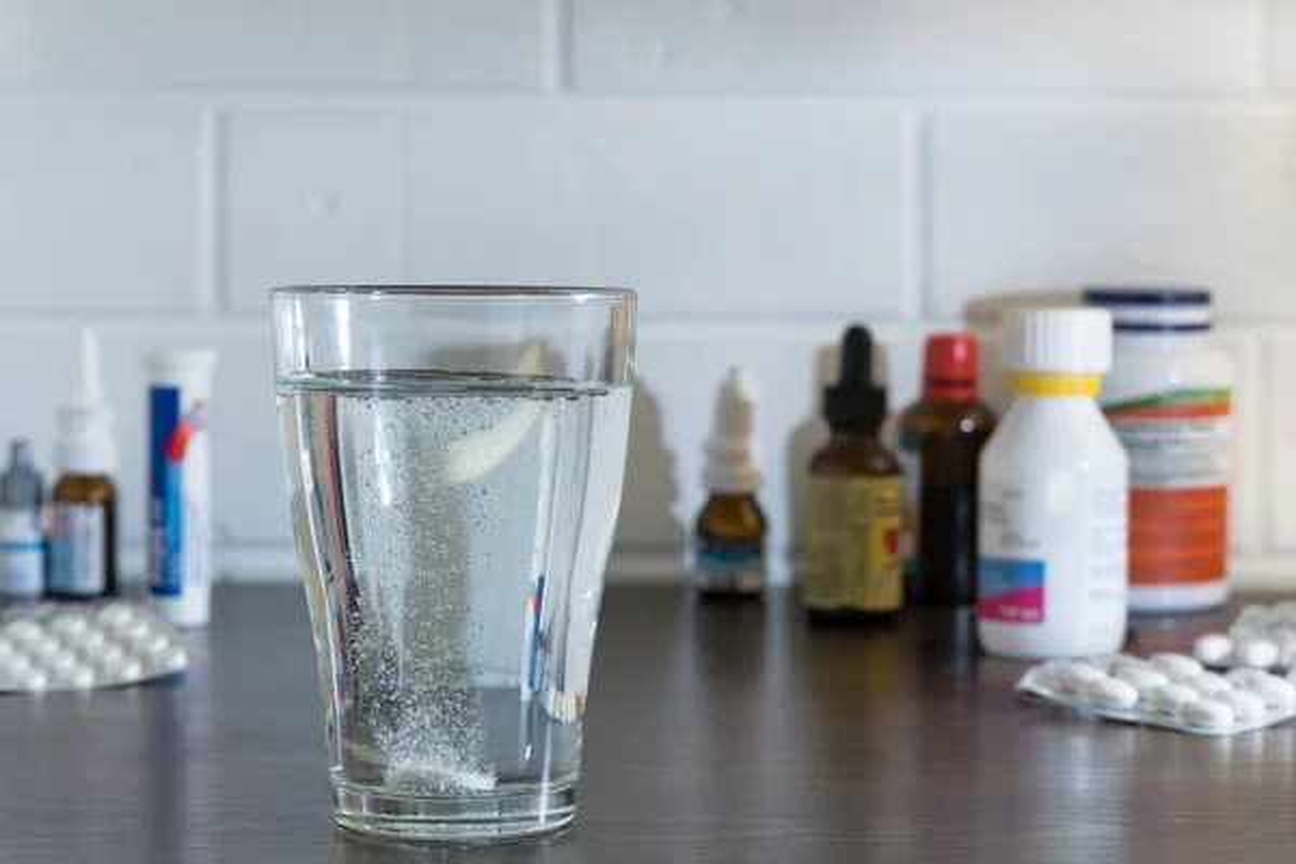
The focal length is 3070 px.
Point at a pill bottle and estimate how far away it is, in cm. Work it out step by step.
Position in the image: (1055, 497)
Endpoints: (1050, 653), (1059, 312)
Size in the image = sqrt((1059 - 1050)^2 + (653 - 312)^2) = 341 px
Physical size: about 11.0 cm
Depth = focal length * physical size / size in the image = 3070 * 11.0 / 341 = 99.0 cm
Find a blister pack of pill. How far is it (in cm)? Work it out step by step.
Position in the image: (1165, 692)
Endpoints: (1020, 681), (1294, 705)
Size in the image = sqrt((1294 - 1020)^2 + (705 - 681)^2) = 275 px
Physical size: about 8.2 cm
Depth = focal length * physical size / size in the image = 3070 * 8.2 / 275 = 91.5 cm
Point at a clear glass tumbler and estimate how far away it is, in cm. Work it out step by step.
Position in the image: (452, 538)
Endpoints: (452, 288), (456, 837)
Size in the image = sqrt((456 - 452)^2 + (837 - 288)^2) = 549 px
Physical size: about 13.5 cm
Depth = focal length * physical size / size in the image = 3070 * 13.5 / 549 = 75.5 cm
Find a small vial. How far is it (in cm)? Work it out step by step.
Position in the image: (731, 500)
Endpoints: (726, 595), (737, 368)
Size in the image = sqrt((737 - 726)^2 + (595 - 368)^2) = 227 px
Physical size: about 8.3 cm
Depth = focal length * physical size / size in the image = 3070 * 8.3 / 227 = 112.3 cm
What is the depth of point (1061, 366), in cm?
98.9
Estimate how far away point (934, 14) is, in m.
1.17
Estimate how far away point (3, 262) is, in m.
1.17
